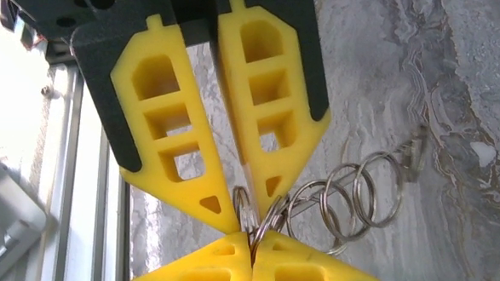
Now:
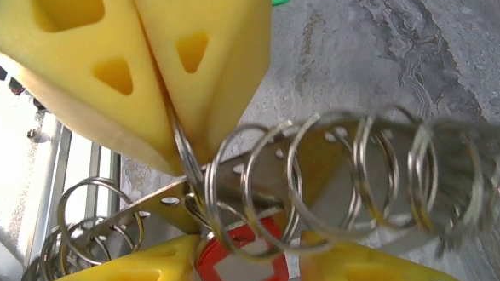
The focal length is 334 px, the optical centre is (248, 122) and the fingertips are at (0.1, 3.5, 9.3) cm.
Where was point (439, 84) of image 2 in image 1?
[437, 73]
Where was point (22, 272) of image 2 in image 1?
[45, 219]
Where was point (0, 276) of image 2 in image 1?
[27, 222]
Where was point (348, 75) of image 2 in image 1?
[352, 55]
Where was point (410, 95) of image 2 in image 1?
[407, 82]
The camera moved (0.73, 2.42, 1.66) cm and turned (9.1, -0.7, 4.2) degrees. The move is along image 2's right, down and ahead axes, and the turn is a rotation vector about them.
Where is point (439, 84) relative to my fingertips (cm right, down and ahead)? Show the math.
Match in image 1: (437, 73)
Lens distortion: small
Corrected for the turn = (437, 73) rotated by (-9.1, 0.7, -4.2) degrees = (438, 112)
Shift in y = 112 − 84 = 28 px
Pixels from centre = 112 − 122 = -10 px
Depth = (focal length × move down − pixels from centre × move ahead) / shift = (334 × 2.42 − (-10) × 1.66) / 28 = (808.28 − (-16.6)) / 28 = 824.88 / 28 = 29.5 cm
Right of the camera ≈ 17.1 cm
Down from the camera ≈ -3.4 cm
From the fingertips = (right, down, depth) − fingertips = (17.1, -3.4, 29.5) − (0.1, 3.5, 9.3) = (17.0, -6.9, 20.2) cm
Would closing now pinch that exact spot? no
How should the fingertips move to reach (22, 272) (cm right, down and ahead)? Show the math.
Match in image 1: (45, 219)
Lens distortion: small
Corrected for the turn = (45, 219) rotated by (-9.1, 0.7, -4.2) degrees = (48, 295)
Shift in x = 48 − 22 = 26 px
Pixels from centre = 48 − 248 = -200 px
Depth = (focal length × move right − pixels from centre × move ahead) / shift = (334 × 0.73 − (-200) × 1.66) / 26 = (243.82 − (-332)) / 26 = 575.82 / 26 = 22.1 cm
Right of the camera ≈ -15.1 cm
Down from the camera ≈ 10.1 cm
From the fingertips = (right, down, depth) − fingertips = (-15.1, 10.1, 22.1) − (0.1, 3.5, 9.3) = (-15.2, 6.6, 12.8) cm
Would closing now pinch that exact spot? no
